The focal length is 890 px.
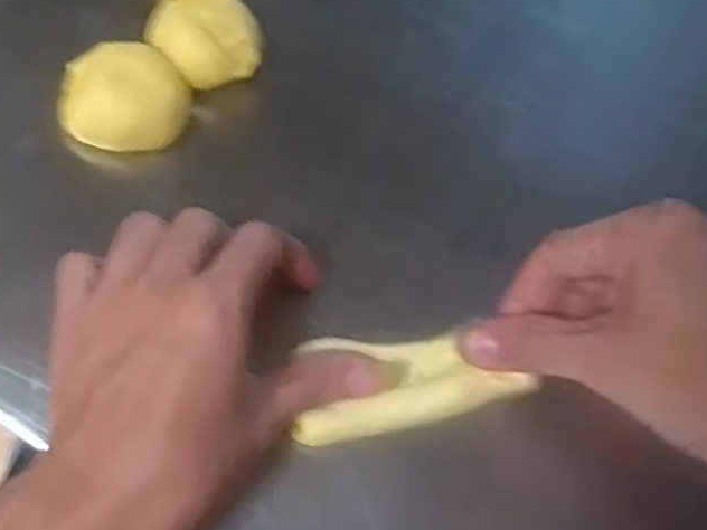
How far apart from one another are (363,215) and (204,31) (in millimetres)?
103

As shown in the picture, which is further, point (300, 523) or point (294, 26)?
point (294, 26)

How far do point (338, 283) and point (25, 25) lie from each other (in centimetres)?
18.4

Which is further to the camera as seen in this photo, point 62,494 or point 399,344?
point 399,344

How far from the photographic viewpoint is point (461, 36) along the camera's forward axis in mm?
411

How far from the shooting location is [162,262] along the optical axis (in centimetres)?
31.4

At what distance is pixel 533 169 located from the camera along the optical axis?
0.394 meters

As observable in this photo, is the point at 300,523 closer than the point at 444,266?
Yes

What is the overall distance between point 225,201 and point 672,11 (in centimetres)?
21.6

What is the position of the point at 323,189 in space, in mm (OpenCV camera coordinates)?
(-14, -32, 382)

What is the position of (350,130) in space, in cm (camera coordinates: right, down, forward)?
(-0.2, -5.9, 39.3)

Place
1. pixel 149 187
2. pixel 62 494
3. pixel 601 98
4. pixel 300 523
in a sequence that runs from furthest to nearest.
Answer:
pixel 601 98, pixel 149 187, pixel 300 523, pixel 62 494

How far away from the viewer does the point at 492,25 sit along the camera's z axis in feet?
1.357

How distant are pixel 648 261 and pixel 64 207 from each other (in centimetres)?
21.9

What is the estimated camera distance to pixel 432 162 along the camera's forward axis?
39.1 centimetres

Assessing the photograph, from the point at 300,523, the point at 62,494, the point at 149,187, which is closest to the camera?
the point at 62,494

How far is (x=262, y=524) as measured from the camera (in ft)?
1.077

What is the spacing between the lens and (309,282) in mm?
349

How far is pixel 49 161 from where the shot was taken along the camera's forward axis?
36.1 cm

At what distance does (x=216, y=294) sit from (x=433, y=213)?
122mm

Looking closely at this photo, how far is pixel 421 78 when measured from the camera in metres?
0.403

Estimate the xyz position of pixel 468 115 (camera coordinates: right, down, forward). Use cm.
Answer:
(4.8, -6.5, 39.9)

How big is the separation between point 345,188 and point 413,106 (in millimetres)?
50
